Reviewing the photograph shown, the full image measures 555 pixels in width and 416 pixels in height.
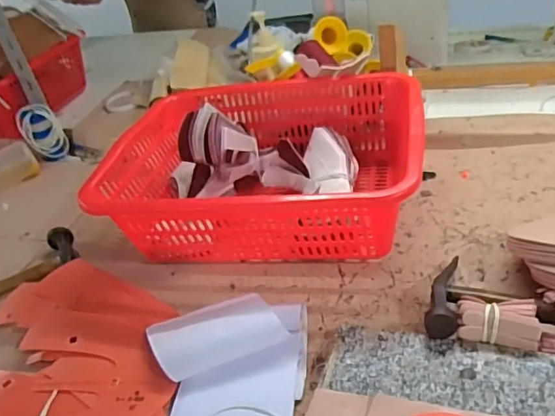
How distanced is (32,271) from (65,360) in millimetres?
180

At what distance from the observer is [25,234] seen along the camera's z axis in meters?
0.85

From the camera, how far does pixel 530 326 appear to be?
48.4 cm

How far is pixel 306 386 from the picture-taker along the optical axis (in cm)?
53.2

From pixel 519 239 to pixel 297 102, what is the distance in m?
0.42

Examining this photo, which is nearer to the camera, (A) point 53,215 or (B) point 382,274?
(B) point 382,274

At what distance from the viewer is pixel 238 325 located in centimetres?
56.3

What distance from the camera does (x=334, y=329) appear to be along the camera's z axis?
0.59 meters

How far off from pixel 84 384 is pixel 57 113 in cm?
62.7

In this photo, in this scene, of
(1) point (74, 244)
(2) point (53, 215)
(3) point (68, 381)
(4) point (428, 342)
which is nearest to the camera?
(4) point (428, 342)

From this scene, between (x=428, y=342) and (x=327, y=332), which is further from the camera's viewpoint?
(x=327, y=332)

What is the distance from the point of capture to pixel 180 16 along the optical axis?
145.5cm

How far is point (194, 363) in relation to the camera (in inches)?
21.79

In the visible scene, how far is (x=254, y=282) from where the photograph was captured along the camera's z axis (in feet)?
2.22

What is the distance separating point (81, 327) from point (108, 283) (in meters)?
0.08

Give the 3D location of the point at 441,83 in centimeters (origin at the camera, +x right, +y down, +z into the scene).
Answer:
(31.2, -23.4, 95.6)

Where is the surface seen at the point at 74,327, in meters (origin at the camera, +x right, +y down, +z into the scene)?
(-0.232, 0.142, 0.637)

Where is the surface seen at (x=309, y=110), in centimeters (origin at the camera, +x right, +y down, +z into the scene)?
(5.6, -15.5, 83.8)

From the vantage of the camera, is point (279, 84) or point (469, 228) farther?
point (279, 84)

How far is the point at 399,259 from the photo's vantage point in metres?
0.66

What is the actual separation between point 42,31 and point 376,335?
2.977 ft

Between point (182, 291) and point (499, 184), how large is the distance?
47.4 centimetres

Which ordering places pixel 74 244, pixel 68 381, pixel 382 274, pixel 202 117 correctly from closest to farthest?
pixel 68 381 → pixel 382 274 → pixel 202 117 → pixel 74 244
